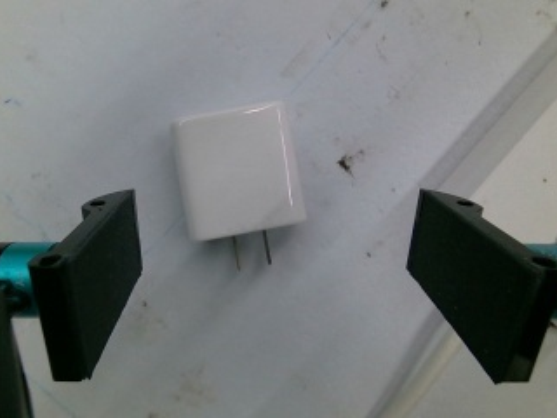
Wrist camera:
Q: Estimate depth: the small white plug adapter. Give it in mm.
A: 144 millimetres
Q: How wide does the small white plug adapter measure? Give it in mm.
A: 45 millimetres
